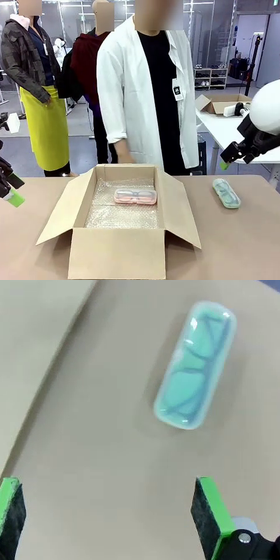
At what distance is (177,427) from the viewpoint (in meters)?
0.365

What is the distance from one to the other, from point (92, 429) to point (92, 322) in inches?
5.25

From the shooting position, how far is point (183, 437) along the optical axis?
1.201ft

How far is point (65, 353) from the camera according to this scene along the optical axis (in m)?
0.355

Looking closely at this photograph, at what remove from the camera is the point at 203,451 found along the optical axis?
368 mm

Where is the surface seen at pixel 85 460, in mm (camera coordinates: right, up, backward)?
(-65, -48, -357)

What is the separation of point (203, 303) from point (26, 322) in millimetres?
220

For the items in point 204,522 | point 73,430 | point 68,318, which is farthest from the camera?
point 73,430

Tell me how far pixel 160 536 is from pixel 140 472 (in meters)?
0.089

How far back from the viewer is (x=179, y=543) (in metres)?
0.366

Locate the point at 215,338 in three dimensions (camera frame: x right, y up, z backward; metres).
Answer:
(0.094, 0.099, -0.354)

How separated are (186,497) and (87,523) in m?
0.128

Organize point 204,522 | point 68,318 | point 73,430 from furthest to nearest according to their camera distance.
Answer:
point 73,430, point 68,318, point 204,522

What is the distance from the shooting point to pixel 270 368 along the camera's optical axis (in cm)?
37.7

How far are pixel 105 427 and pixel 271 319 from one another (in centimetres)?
27.1

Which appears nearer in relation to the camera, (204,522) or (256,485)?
(204,522)

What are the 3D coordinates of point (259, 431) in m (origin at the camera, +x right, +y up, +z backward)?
(0.156, -0.016, -0.374)

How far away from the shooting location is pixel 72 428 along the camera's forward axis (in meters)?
0.356

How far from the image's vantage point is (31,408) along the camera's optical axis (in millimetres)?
352

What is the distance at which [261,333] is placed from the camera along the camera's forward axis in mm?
376

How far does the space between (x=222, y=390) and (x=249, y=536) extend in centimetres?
29.3

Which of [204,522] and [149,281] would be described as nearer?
[204,522]
